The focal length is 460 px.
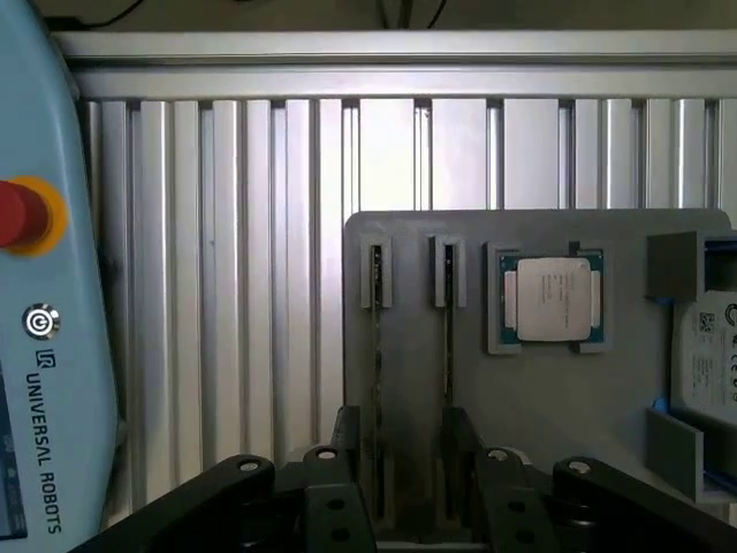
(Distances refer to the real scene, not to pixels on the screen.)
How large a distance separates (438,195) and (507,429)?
13.2cm

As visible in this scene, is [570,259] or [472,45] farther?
[472,45]

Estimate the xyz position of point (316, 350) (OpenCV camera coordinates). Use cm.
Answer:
(-2.9, 3.9, 25.5)

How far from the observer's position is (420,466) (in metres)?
0.24

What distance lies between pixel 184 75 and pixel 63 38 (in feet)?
0.23

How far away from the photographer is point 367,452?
24.3 centimetres

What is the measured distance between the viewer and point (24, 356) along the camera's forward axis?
214 millimetres

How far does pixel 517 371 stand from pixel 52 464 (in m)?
0.24

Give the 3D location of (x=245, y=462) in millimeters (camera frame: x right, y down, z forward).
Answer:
(-28, 41, 103)

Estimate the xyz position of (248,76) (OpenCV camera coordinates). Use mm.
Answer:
(-67, -115, 252)

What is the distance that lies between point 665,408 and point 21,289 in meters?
0.33

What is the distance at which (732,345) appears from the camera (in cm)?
19.7

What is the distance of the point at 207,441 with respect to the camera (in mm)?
256

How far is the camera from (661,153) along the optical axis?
25.0 cm

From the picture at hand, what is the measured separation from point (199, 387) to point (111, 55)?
0.19 meters

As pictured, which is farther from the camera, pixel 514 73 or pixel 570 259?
pixel 514 73

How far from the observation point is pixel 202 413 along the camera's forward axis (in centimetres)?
25.6

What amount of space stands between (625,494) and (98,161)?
0.28m

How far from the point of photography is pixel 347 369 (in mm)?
247

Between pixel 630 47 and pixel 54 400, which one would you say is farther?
pixel 630 47

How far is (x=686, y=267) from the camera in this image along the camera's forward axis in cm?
20.9
